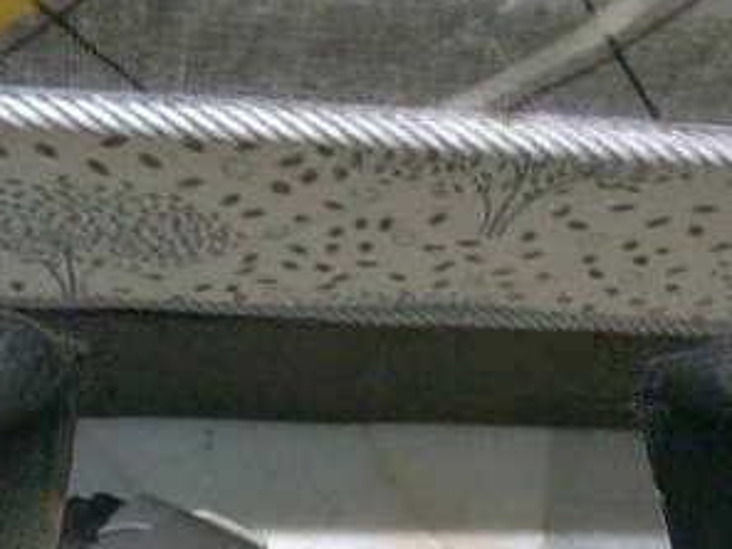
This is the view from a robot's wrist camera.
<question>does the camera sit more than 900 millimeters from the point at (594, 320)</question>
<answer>no</answer>
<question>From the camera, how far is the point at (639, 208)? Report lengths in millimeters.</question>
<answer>330 millimeters</answer>
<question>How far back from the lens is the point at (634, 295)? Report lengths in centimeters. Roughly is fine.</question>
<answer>40 centimeters</answer>
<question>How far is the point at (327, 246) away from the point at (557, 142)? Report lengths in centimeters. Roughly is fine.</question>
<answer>9 centimeters</answer>
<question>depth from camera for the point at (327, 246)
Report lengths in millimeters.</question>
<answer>339 millimeters</answer>
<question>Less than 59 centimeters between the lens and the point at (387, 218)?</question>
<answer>yes</answer>
